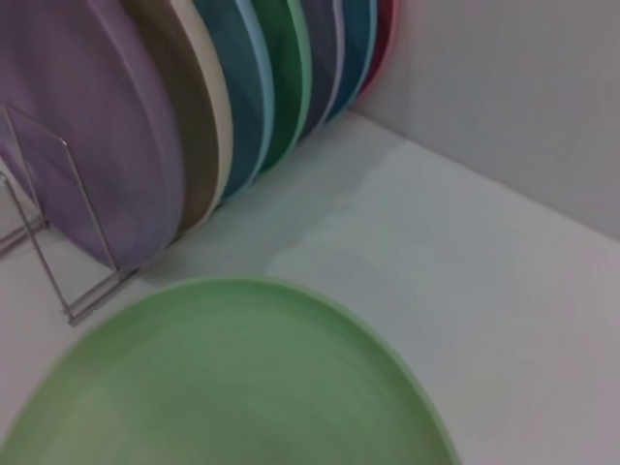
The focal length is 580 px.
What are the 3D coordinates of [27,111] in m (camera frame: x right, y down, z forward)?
(-0.173, -0.073, 0.354)

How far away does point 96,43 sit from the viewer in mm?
270

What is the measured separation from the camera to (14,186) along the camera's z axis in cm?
43.8

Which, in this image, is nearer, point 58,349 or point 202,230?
point 58,349

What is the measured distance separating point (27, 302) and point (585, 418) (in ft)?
1.09

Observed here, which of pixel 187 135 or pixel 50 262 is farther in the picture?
pixel 50 262

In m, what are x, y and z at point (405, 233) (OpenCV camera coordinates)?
(0.063, 0.000, 0.418)

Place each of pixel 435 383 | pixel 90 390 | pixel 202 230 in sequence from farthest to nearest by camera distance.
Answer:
pixel 202 230 → pixel 435 383 → pixel 90 390

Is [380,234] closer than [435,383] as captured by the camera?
No

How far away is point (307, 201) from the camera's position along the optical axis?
440mm

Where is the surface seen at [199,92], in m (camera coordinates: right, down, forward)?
(-0.059, -0.071, 0.294)

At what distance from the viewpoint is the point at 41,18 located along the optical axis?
0.30 m

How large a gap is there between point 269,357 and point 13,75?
0.23 metres

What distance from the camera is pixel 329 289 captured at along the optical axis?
380mm

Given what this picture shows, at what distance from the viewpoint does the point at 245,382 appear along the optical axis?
277mm

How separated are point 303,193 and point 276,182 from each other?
24 mm

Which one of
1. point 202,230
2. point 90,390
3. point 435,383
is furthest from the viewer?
point 202,230

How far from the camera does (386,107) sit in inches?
19.44

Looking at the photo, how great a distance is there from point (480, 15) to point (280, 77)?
14.6 cm

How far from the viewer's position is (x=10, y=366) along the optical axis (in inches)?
13.08

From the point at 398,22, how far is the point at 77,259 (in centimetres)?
28.2

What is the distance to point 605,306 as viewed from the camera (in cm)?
37.8

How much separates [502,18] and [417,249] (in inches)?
6.33
